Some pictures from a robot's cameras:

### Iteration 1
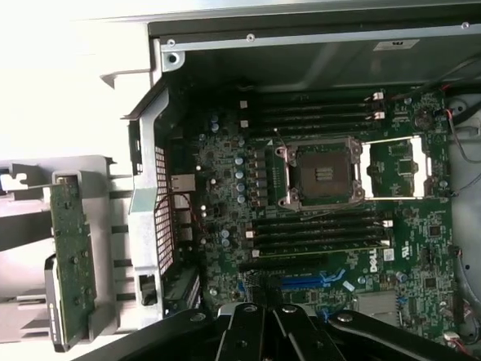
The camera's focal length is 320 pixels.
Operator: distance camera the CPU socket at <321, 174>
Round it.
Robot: approx. 14 inches
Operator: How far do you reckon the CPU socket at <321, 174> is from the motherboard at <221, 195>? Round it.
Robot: approx. 4 inches
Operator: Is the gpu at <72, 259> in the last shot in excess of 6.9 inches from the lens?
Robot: yes
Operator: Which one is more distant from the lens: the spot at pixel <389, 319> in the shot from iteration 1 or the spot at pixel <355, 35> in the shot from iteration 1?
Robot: the spot at pixel <389, 319> in the shot from iteration 1

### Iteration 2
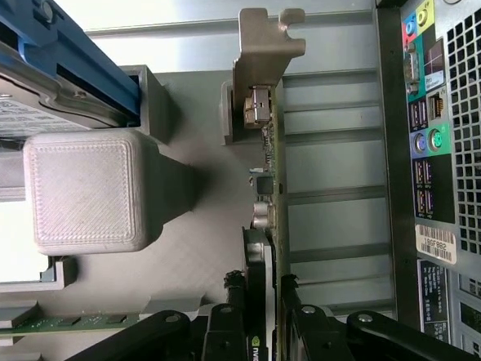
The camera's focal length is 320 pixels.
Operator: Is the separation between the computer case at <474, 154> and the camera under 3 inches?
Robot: no

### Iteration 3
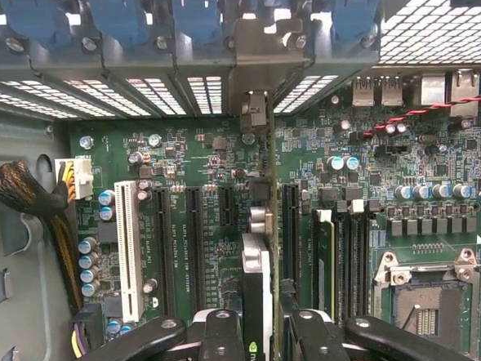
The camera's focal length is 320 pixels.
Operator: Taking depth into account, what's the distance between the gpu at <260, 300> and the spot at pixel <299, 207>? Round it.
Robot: approx. 3 inches
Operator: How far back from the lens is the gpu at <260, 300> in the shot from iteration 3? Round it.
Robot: approx. 5 inches
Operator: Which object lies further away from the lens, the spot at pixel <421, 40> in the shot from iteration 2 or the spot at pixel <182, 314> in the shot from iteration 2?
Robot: the spot at pixel <421, 40> in the shot from iteration 2

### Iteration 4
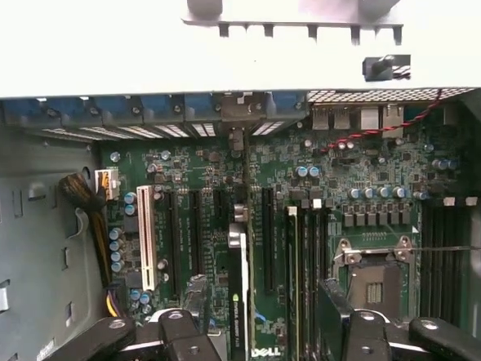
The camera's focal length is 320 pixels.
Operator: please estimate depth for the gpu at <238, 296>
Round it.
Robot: approx. 8 inches
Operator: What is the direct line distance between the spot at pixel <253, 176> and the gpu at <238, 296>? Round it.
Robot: approx. 4 inches
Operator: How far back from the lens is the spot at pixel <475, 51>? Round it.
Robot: approx. 5 inches
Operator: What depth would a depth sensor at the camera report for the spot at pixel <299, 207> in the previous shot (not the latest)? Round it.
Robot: approx. 8 inches
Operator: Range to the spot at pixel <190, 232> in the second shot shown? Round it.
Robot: approx. 8 inches
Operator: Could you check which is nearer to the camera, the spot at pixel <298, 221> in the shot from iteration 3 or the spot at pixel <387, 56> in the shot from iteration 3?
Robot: the spot at pixel <387, 56> in the shot from iteration 3
